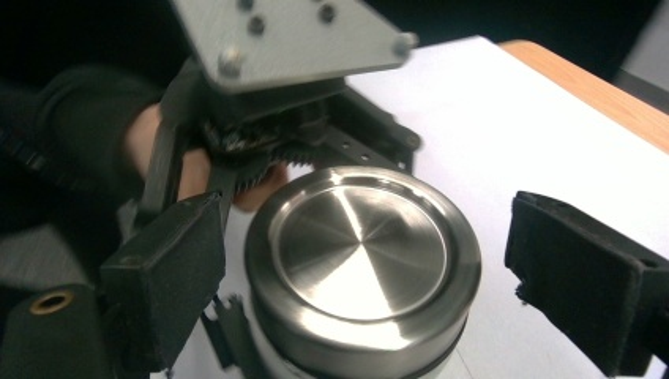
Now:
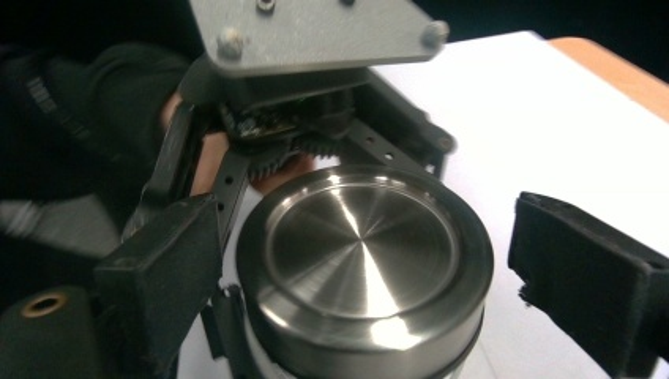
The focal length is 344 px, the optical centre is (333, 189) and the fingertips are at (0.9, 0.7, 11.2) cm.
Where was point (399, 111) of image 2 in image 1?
[370, 115]
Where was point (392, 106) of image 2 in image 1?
[363, 111]
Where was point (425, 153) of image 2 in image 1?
[395, 152]
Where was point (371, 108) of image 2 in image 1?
[344, 114]
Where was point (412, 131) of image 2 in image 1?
[383, 133]
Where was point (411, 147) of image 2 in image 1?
[382, 148]
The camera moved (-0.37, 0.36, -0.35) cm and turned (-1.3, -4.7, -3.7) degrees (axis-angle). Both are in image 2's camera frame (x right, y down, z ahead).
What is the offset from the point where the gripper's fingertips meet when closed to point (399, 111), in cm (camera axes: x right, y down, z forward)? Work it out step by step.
In image 1: (370, 115)
Lens distortion: small
Corrected for the turn = (370, 115) rotated by (1.3, 4.7, 3.7) degrees = (404, 109)
Shift in x = 404 - 399 = 5 px, too small to triangulate
Depth ≈ 15.9 cm
Right of the camera = (x - centre x) * depth / focal length = (399 - 333) * 15.9 / 344 = 3.1 cm
Down from the camera = (y - centre y) * depth / focal length = (111 - 189) * 15.9 / 344 = -3.6 cm
Offset = (right, down, depth) - fingertips = (3.1, -3.6, 15.9) - (0.9, 0.7, 11.2) = (2.2, -4.3, 4.7) cm
Between the fingers? no
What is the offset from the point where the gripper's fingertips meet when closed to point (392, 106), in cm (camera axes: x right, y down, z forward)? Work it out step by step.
In image 1: (363, 111)
Lens distortion: small
Corrected for the turn = (363, 111) rotated by (1.3, 4.7, 3.7) degrees = (397, 105)
Shift in x = 397 - 392 = 5 px, too small to triangulate
Depth ≈ 15.9 cm
Right of the camera = (x - centre x) * depth / focal length = (392 - 333) * 15.9 / 344 = 2.7 cm
Down from the camera = (y - centre y) * depth / focal length = (106 - 189) * 15.9 / 344 = -3.8 cm
Offset = (right, down, depth) - fingertips = (2.7, -3.8, 15.9) - (0.9, 0.7, 11.2) = (1.8, -4.5, 4.7) cm
Between the fingers? no
